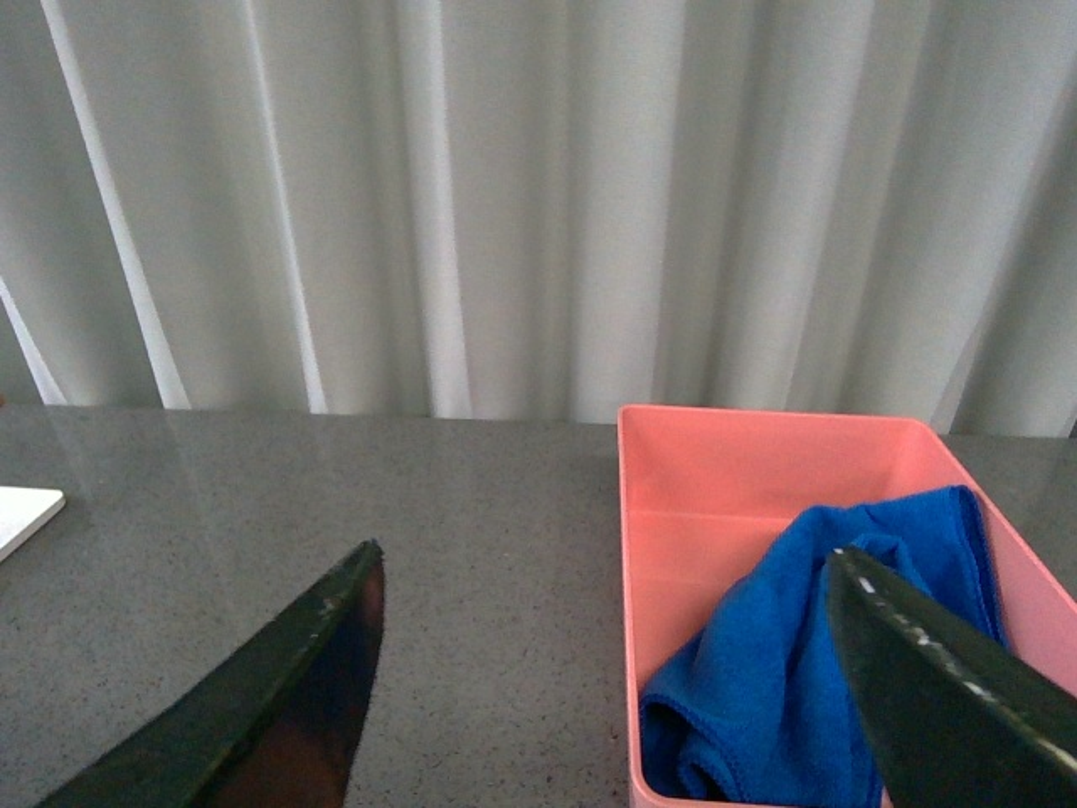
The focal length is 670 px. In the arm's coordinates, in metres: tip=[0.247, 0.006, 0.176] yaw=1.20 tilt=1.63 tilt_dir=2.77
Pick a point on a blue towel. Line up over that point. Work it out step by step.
Blue towel: at (749, 714)
Going straight down, the gripper lands: below the picture
Error right in the picture: about 0.098 m
Error up in the picture: about 0.162 m
Picture right, in the arm's axes = (cos(yaw), sin(yaw)) = (cos(1.20), sin(1.20)) = (0.362, 0.932)
Picture up, in the arm's axes = (-sin(yaw), cos(yaw)) = (-0.932, 0.362)
Move = error right * picture right + error up * picture up = 0.098 * (0.362, 0.932) + 0.162 * (-0.932, 0.362) = (-0.116, 0.150) m
Target = tip + move = (0.247, 0.006) + (-0.116, 0.150) = (0.131, 0.156) m
Length of the move = sqrt((-0.116)^2 + 0.150^2) = 0.190 m
Lined up already (within 0.02 m)? 0.190 >= 0.02, so no
